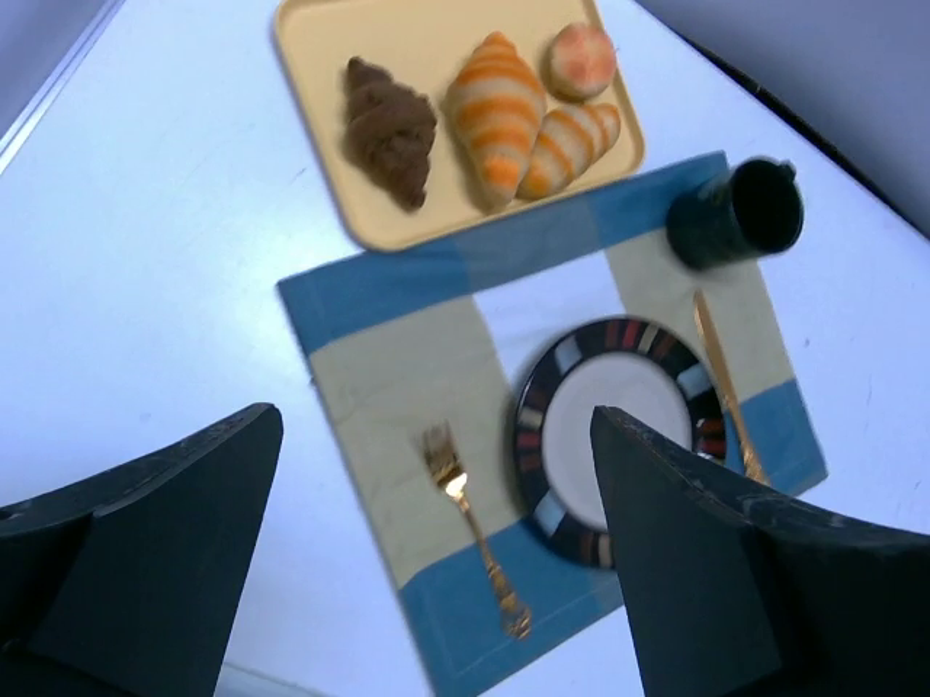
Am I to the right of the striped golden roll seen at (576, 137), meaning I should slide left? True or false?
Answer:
False.
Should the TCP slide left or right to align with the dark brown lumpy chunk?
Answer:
left
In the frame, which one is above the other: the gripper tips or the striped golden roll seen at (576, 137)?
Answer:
The striped golden roll seen at (576, 137).
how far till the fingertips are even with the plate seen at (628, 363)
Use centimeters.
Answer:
24.5
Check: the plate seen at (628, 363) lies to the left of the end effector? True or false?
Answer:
False.
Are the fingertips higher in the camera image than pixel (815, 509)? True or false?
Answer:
True.
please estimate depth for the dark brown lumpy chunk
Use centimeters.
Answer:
42.9
